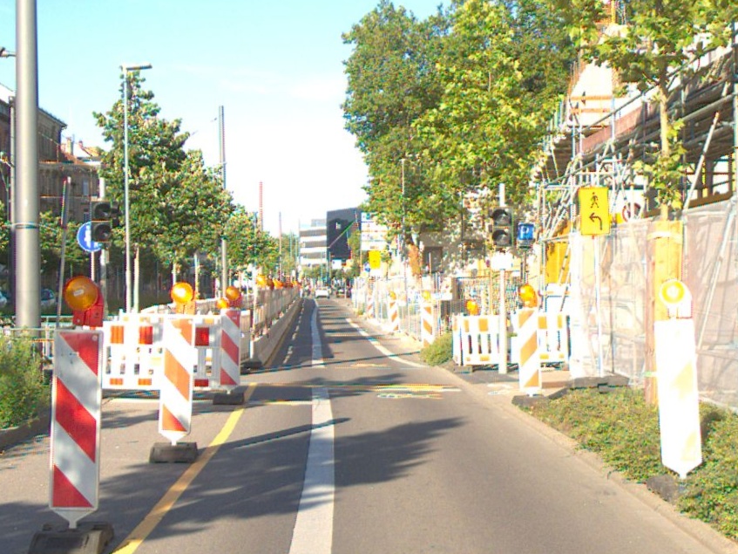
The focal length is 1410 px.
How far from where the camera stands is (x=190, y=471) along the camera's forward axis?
470 inches

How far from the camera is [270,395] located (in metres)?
20.9

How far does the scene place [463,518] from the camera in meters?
9.62

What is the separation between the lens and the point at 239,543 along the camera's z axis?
28.2ft

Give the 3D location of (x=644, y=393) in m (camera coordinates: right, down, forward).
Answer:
(3.33, 1.34, 16.93)

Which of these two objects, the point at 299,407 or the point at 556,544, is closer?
the point at 556,544

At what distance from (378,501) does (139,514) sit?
6.32 feet

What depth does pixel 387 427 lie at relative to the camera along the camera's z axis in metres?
16.1

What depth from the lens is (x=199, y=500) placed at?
410 inches

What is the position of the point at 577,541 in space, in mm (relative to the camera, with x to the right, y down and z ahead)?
(1298, 1568, 8728)

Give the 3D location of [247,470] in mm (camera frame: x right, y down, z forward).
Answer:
(-1054, 1596, 12199)

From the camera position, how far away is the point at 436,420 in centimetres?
1695

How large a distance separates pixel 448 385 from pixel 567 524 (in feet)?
47.1

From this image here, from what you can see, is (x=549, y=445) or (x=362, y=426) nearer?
(x=549, y=445)

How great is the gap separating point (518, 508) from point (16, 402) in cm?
672

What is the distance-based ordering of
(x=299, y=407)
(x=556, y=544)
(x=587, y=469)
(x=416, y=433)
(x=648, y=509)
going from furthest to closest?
(x=299, y=407), (x=416, y=433), (x=587, y=469), (x=648, y=509), (x=556, y=544)

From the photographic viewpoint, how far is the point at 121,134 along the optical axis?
3354 cm

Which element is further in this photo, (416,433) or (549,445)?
(416,433)

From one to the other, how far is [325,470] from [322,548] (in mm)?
3647

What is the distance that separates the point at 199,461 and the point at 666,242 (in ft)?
20.2

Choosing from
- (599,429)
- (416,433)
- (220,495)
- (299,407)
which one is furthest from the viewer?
(299,407)

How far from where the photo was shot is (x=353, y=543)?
8.65 m

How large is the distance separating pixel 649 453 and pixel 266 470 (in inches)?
131
